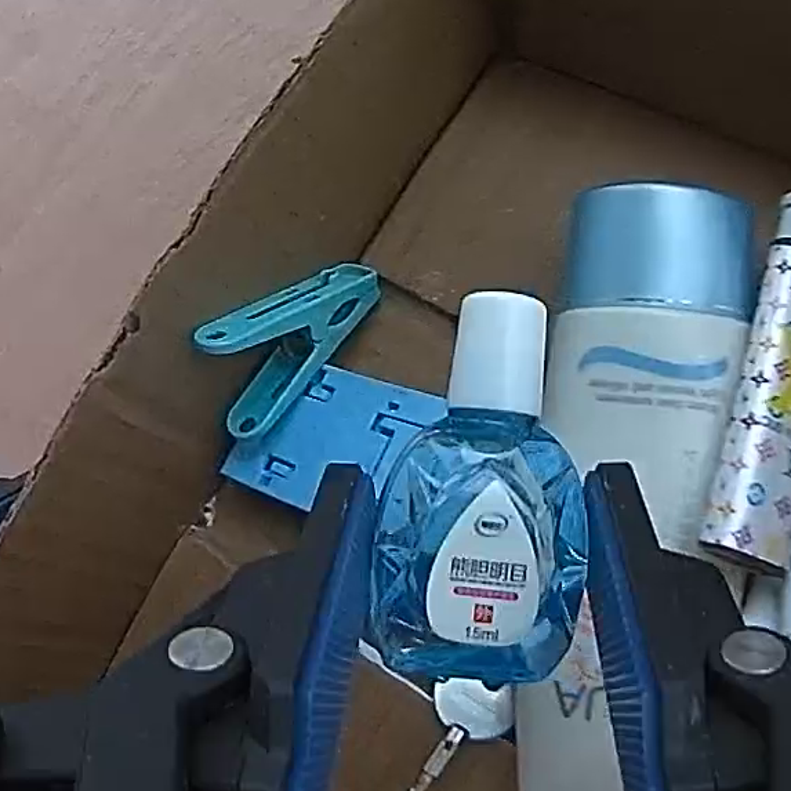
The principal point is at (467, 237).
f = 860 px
<question>What translation vector, in centimetres, points from the camera to the small blue eye-drop bottle? Axes: x right, y down, z forward.</question>
<answer>(0.1, 3.2, 10.7)</answer>
